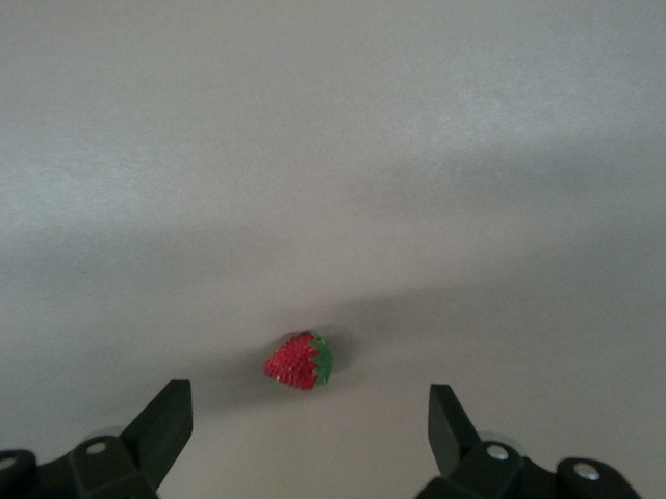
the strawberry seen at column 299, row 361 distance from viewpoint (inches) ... 8.3
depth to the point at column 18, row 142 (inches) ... 8.1
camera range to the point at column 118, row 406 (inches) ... 9.3
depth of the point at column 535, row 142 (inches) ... 8.6
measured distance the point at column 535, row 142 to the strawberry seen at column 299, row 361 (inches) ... 6.9
